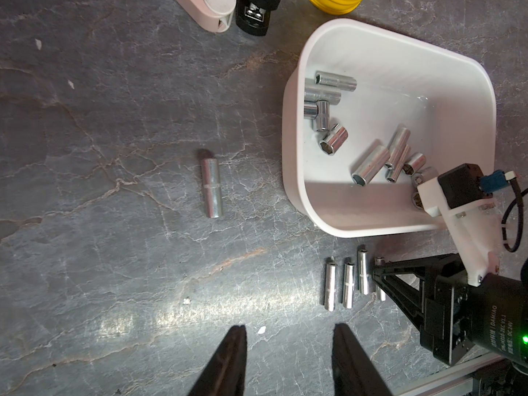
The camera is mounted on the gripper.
Measured at the fingertips, my distance to the short socket seen at (336, 137) is 19.5 centimetres.
